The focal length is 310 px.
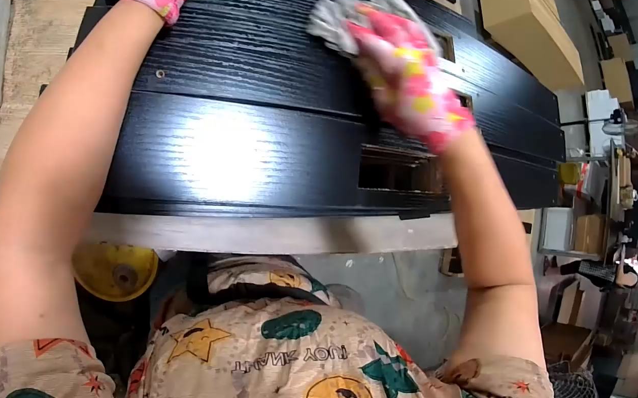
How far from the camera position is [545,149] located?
3.803 ft

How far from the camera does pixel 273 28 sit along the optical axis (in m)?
0.263

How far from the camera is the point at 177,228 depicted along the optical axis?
1.476 ft

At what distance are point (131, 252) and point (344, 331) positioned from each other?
2.554 feet

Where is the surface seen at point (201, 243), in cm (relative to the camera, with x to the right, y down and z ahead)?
(-18.4, 7.3, 46.6)

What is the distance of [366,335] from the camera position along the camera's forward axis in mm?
239

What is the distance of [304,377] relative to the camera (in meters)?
0.194

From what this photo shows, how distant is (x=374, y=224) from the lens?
62.1 cm

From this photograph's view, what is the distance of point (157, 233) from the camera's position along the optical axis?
43.9 cm

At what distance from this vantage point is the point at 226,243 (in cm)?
48.1

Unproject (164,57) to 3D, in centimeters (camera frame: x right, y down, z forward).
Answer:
(-13.0, -11.7, 21.9)

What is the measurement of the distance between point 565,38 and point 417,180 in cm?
253.7

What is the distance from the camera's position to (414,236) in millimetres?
670

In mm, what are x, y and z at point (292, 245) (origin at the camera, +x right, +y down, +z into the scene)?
(-44, 78, 526)

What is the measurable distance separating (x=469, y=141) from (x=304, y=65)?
0.563 ft
